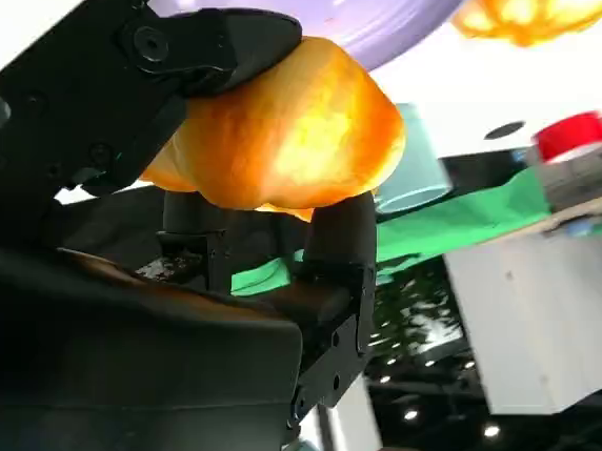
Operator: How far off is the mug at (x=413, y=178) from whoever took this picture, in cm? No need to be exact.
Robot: Looks like 39 cm.
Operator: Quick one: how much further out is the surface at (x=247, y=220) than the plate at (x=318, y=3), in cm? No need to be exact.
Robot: Depth difference is 53 cm.
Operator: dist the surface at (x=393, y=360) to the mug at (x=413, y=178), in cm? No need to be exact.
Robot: Around 442 cm.
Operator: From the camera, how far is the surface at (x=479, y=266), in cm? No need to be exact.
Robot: 251 cm, roughly.
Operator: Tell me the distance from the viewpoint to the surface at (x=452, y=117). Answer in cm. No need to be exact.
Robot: I'd say 48 cm.
